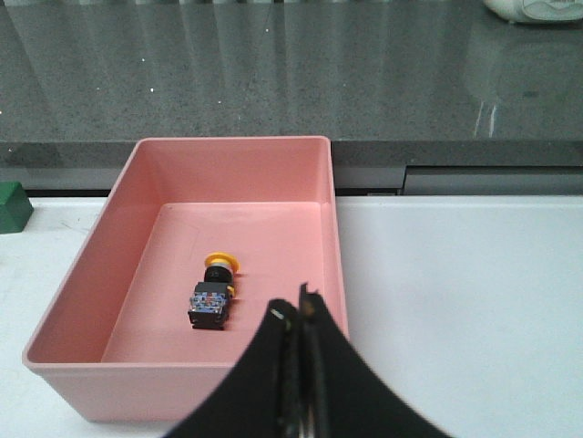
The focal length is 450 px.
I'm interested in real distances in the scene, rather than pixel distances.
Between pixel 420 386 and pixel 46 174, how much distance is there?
1.779 ft

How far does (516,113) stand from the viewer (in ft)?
2.00

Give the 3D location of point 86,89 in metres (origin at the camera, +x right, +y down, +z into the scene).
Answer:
(-0.312, -0.182, 0.696)

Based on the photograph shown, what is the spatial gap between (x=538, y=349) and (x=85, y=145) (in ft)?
1.86

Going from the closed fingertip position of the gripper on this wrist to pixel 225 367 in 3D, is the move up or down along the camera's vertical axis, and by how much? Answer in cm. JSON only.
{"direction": "down", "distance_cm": 8.0}

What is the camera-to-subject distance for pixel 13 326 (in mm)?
473

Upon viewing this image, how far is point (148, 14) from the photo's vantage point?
3.264 ft

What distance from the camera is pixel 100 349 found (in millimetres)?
434

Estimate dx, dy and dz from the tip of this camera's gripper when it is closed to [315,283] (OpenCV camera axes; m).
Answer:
(0.027, 0.052, 0.387)

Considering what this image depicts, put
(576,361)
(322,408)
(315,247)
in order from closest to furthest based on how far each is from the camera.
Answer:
(322,408)
(576,361)
(315,247)

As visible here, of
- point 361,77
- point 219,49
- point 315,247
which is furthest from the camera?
point 219,49

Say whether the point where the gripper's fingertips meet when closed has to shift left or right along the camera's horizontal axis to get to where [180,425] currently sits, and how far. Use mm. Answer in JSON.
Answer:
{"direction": "left", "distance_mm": 18}

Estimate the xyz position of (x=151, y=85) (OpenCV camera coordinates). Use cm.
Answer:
(-21.5, -19.2, 70.6)

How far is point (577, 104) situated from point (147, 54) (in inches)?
27.14

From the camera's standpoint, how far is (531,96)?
0.65 metres

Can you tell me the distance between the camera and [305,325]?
0.313 ft

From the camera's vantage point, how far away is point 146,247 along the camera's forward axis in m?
0.55

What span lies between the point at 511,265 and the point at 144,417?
0.42 meters

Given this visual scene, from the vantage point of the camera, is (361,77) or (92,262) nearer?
(92,262)

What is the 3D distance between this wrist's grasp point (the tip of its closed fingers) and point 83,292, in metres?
0.35

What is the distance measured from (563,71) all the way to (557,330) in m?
0.45

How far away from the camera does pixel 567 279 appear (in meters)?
0.50

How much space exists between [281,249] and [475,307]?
0.737ft

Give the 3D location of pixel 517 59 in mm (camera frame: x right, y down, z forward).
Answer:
(379, -245, 749)

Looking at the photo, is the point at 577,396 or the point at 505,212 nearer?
the point at 577,396

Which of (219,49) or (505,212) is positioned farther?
(219,49)

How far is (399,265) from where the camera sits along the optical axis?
1.716 feet
